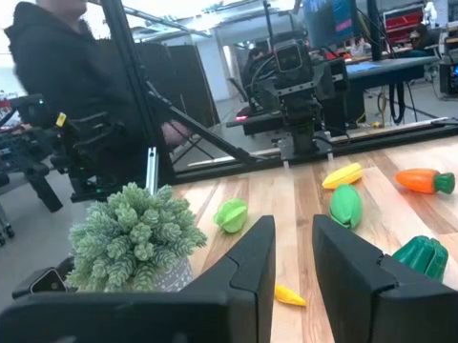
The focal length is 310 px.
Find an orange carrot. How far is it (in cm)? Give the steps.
Location: (421, 180)
Endpoints: (396, 176), (454, 185)
Apparent size = sqrt((454 - 396)**2 + (185 - 176)**2) = 59 px
Actual size ~ 8.8 cm
Distance from the camera = focal length * actual size / apparent size = 310 * 8.8 / 59 = 46.2 cm
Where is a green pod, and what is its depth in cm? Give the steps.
Location: (346, 205)
Endpoints: (330, 206), (362, 206)
Apparent size = 362 - 330 = 32 px
Actual size ~ 4.4 cm
Distance from the camera = focal length * actual size / apparent size = 310 * 4.4 / 32 = 42.6 cm
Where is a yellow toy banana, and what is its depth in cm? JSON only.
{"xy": [285, 295], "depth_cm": 33.5}
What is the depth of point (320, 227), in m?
0.095
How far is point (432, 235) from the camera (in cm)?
39.3
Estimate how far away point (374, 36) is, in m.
1.480
